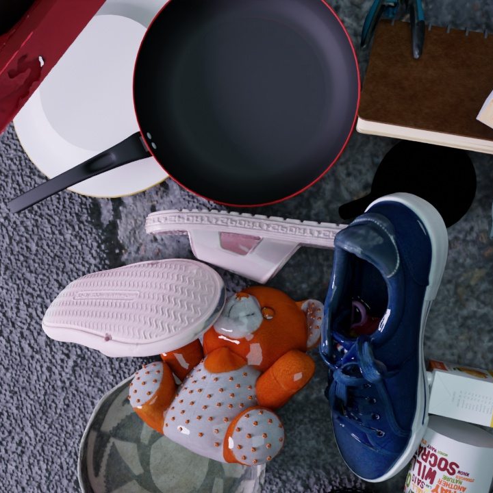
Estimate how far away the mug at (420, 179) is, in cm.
58.7
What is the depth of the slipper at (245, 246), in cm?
60.8
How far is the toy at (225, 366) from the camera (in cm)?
57.9
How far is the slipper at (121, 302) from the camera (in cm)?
60.8
